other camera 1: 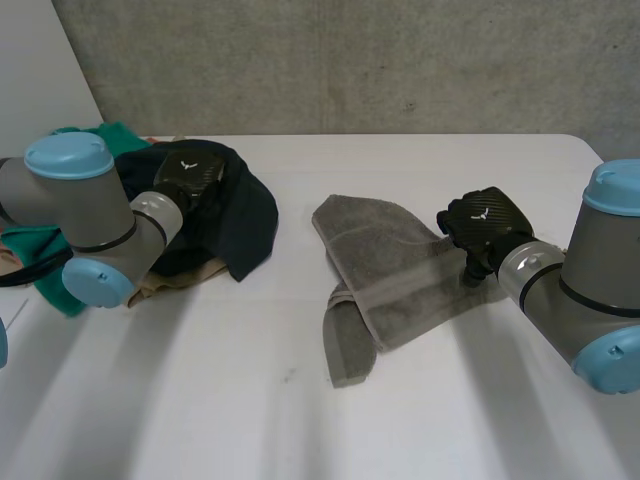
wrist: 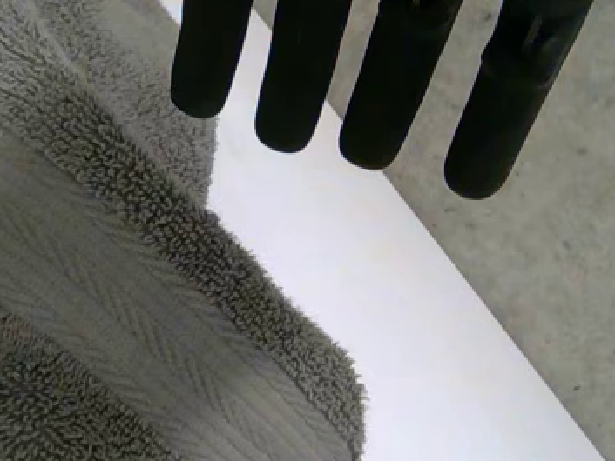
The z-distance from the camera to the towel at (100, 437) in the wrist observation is 16.9 cm.
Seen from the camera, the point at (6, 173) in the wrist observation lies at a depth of 16.5 cm.
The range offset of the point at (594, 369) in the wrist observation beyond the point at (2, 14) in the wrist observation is 43.9 cm.
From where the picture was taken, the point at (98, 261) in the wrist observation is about 17.4 cm away.
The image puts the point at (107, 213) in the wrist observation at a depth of 17.7 cm.
